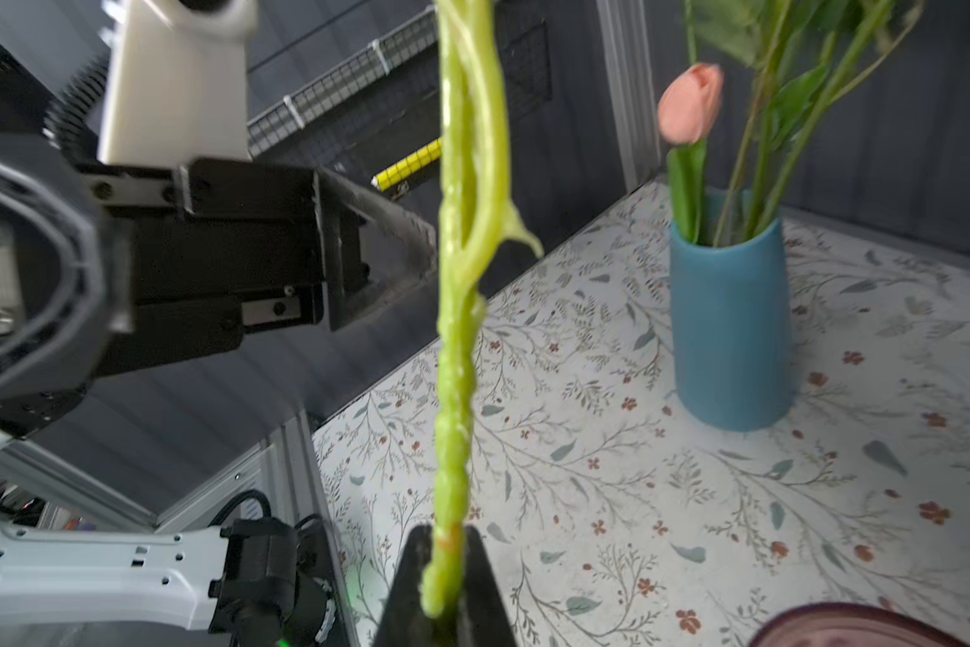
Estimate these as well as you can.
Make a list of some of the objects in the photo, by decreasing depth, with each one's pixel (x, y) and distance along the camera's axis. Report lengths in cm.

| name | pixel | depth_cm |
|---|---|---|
| blue vase | [731, 325] | 34.1 |
| pink tulip | [688, 108] | 26.0 |

